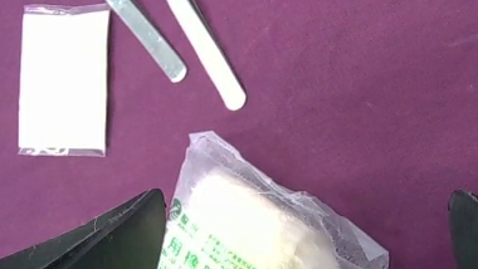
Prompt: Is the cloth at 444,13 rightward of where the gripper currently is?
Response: yes

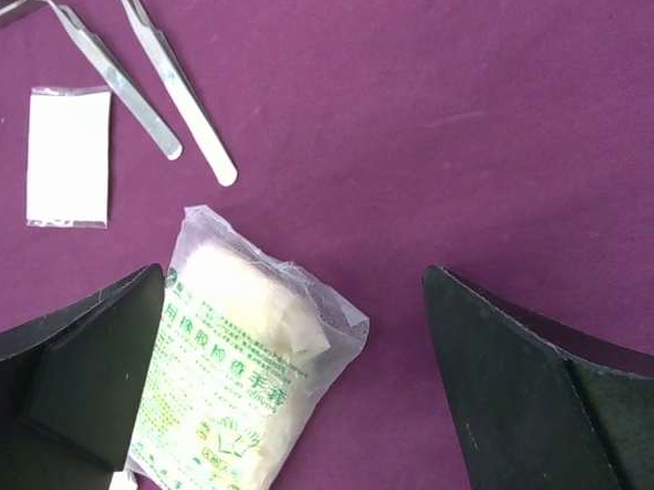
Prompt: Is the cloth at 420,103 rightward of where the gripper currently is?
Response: yes

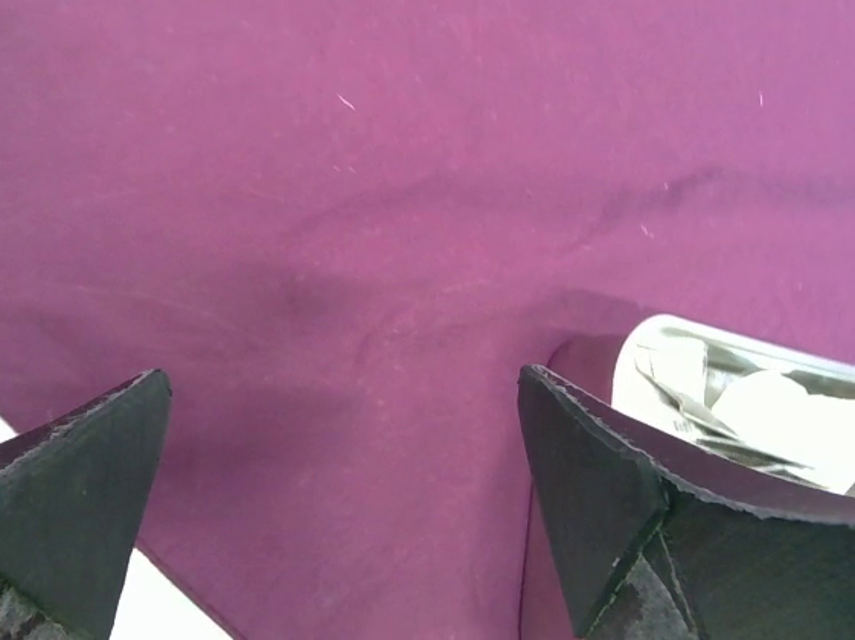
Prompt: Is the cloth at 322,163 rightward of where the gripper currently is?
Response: no

